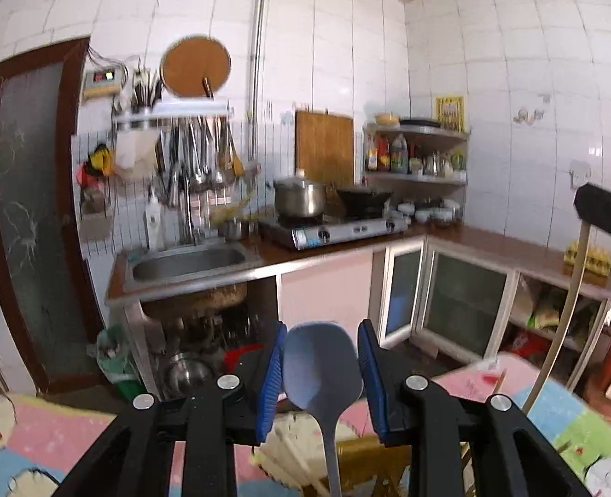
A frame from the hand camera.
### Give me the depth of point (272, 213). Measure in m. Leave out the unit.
1.462

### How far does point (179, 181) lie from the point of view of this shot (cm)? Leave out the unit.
118.2

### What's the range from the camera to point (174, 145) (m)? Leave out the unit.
1.171

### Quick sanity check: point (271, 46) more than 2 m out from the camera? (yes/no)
No

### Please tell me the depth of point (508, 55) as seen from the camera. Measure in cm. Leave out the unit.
120.5

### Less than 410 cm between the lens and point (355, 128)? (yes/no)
Yes

